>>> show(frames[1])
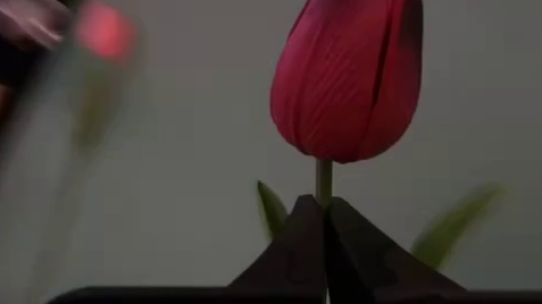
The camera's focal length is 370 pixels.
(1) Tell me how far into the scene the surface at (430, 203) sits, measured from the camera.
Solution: The depth is 0.194 meters.
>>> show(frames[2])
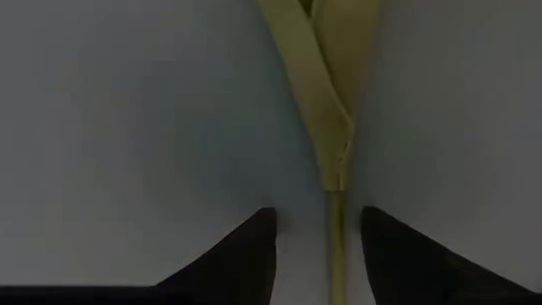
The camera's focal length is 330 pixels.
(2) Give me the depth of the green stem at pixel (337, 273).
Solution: Roughly 0.104 meters.
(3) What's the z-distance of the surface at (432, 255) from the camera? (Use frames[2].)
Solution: Around 0.066 meters.
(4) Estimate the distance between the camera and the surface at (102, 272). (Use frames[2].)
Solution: Depth: 0.107 meters.
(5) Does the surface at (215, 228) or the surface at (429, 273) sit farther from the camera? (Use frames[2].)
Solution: The surface at (215, 228).
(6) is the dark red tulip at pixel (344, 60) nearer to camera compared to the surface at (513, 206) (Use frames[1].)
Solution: Yes
